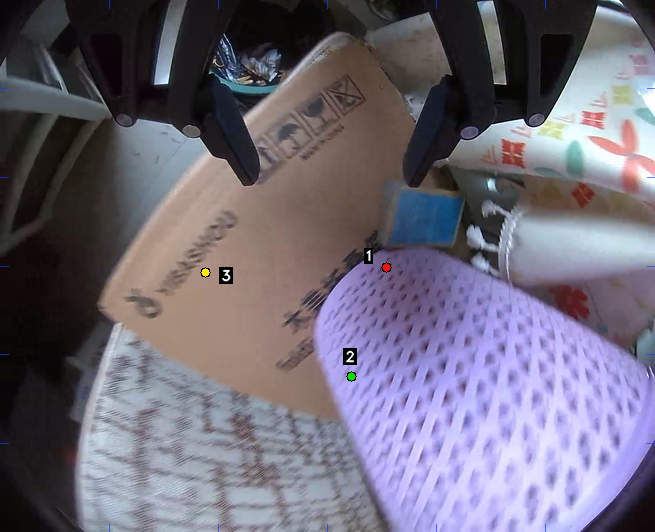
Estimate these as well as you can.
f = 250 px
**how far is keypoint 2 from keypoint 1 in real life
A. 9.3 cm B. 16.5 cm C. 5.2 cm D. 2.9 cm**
A. 9.3 cm

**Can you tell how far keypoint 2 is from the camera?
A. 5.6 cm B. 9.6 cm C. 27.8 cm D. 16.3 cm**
D. 16.3 cm

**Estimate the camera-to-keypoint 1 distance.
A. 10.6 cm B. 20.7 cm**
B. 20.7 cm

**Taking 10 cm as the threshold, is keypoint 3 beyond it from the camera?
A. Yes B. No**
A. Yes

